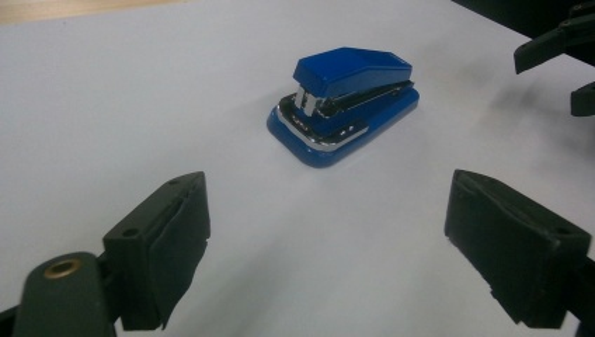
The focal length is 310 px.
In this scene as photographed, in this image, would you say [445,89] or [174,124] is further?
[445,89]

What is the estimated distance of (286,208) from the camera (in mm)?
173

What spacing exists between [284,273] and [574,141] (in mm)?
309

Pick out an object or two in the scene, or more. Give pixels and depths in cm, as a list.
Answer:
- chrome metal mechanism [344,101]: 20.5 cm

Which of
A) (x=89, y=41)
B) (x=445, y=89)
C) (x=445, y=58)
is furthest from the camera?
(x=445, y=58)

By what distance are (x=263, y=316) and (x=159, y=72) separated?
19.1 cm

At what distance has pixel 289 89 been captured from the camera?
0.813ft

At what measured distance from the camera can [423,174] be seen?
0.212 m

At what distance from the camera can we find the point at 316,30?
325 millimetres

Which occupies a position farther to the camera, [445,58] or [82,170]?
[445,58]

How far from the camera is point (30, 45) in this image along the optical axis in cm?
22.2

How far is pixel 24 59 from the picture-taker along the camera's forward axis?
0.211 m

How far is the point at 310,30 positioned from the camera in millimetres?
322

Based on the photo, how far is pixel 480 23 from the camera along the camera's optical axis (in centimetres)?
44.5

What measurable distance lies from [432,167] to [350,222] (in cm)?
8.6

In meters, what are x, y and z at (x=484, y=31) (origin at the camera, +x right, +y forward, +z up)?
(0.264, 0.426, 0.193)

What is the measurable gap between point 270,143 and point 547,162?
0.233 m

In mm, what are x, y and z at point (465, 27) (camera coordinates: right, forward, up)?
(234, 422, 197)
